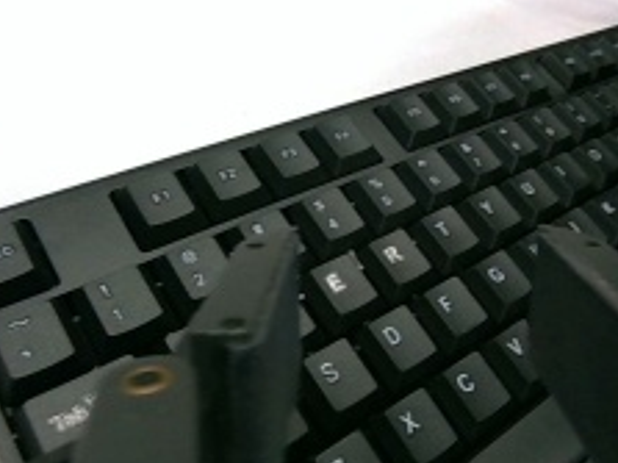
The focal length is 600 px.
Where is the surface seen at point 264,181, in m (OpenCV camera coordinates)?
(-0.012, -0.014, 0.169)

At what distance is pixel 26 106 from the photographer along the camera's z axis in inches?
7.47

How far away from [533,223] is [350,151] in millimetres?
61

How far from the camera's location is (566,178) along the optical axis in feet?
0.626

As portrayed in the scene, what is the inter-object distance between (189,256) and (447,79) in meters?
0.119

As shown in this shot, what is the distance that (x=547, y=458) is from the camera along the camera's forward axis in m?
0.137

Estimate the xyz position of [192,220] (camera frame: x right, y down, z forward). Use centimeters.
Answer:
(-2.8, -0.3, 15.3)

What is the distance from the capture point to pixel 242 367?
0.234 feet

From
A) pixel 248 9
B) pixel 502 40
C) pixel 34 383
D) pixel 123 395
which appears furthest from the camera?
pixel 502 40

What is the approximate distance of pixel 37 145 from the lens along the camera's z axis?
0.597 ft

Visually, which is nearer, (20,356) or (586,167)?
(20,356)

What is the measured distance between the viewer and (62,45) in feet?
0.683

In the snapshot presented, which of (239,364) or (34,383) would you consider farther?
(34,383)

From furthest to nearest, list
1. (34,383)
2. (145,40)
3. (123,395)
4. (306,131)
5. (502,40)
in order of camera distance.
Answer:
(502,40)
(145,40)
(306,131)
(34,383)
(123,395)

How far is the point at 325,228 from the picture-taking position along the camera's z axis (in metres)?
0.158

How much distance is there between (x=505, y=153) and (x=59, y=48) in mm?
152

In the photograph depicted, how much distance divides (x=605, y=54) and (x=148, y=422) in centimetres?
24.4

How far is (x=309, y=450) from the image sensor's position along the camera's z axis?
12.9 centimetres

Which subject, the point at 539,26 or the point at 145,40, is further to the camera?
the point at 539,26

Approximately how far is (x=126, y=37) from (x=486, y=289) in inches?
5.94

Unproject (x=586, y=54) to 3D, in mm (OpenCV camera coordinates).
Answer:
(114, -73, 237)

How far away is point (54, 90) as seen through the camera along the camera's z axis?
196 millimetres

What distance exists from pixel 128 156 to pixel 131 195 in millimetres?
39
